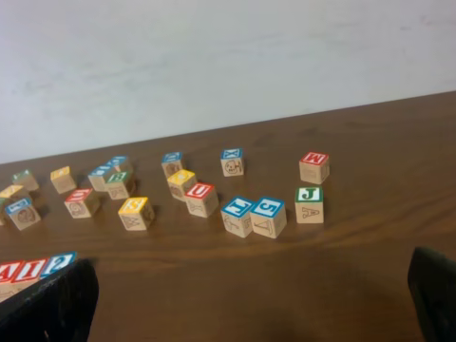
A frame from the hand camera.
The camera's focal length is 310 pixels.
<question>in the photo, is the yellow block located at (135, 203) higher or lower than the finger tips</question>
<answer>Higher.</answer>
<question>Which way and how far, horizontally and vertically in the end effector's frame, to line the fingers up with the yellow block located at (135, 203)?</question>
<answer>Left: 5.5 inches / down: 5.1 inches.</answer>
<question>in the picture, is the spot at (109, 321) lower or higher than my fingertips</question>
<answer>Lower.</answer>
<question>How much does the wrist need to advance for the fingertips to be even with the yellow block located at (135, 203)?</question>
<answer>10.4 inches.</answer>
